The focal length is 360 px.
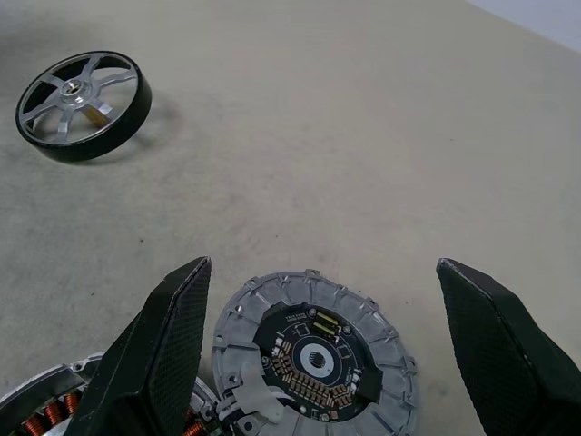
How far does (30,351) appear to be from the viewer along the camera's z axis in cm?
14.9

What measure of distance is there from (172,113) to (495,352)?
0.842 feet

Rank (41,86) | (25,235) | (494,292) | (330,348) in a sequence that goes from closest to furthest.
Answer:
1. (494,292)
2. (330,348)
3. (25,235)
4. (41,86)

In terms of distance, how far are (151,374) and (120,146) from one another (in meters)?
0.211

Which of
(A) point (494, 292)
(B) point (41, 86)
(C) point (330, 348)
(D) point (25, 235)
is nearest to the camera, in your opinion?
(A) point (494, 292)

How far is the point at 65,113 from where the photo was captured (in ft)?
0.735

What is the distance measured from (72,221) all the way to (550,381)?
8.38 inches

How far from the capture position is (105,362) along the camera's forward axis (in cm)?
6.6

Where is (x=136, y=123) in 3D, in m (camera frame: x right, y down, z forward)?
(-0.093, -0.059, 0.222)

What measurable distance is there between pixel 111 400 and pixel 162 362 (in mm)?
11

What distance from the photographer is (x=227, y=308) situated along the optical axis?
138 mm

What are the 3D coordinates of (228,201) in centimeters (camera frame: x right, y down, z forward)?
(-3.5, -1.0, 21.6)

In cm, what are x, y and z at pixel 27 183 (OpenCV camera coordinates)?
(-15.2, -2.1, 20.8)

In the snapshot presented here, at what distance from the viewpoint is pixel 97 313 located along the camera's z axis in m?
0.163

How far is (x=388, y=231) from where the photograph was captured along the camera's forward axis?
0.694ft

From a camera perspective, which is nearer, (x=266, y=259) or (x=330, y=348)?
(x=330, y=348)

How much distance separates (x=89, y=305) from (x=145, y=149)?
0.116 m

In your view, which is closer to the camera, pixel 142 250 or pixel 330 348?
pixel 330 348

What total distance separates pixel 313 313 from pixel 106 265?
0.109 m

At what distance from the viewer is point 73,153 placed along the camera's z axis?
213 millimetres

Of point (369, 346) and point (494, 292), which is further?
point (369, 346)

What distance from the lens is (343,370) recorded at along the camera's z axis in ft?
0.431

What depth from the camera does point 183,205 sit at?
0.691 feet
